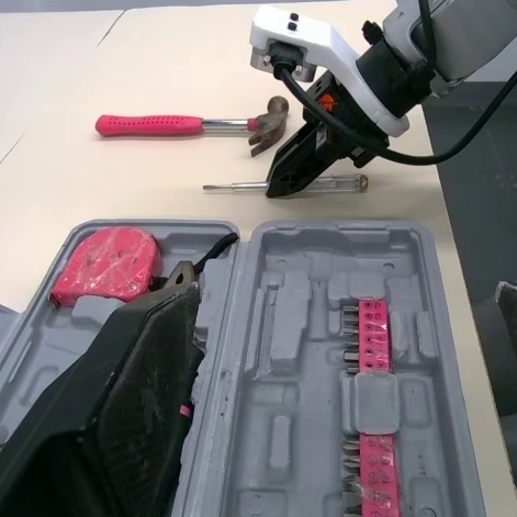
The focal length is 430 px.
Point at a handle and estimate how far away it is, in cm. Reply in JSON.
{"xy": [161, 124], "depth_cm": 39.3}
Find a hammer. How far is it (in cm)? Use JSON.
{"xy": [266, 127], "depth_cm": 38.1}
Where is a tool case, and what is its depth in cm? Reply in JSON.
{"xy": [279, 399], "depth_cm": 22.3}
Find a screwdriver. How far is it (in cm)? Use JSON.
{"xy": [335, 182], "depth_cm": 34.3}
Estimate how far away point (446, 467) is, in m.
0.20
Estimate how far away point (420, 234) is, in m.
0.28
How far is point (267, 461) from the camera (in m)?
0.20
